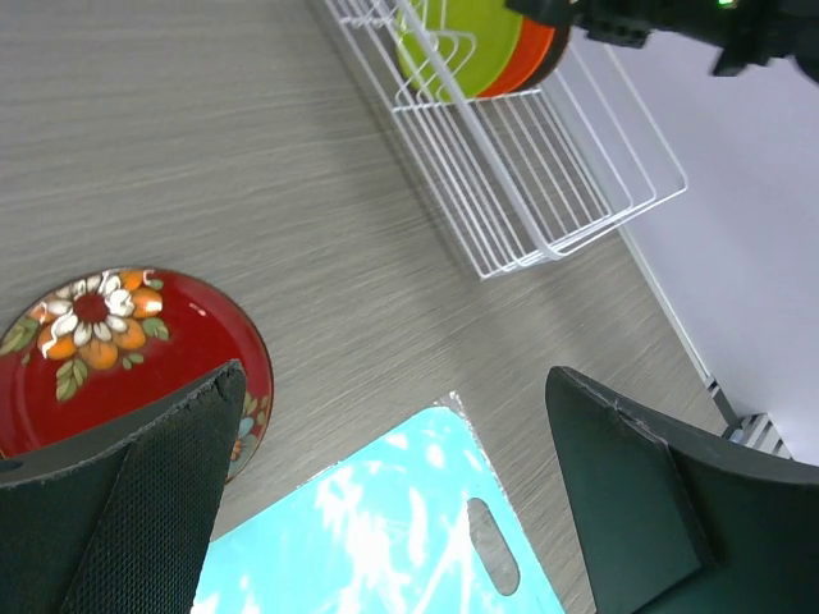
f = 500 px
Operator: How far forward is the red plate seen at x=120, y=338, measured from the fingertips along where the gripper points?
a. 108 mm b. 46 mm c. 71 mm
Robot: a. 108 mm
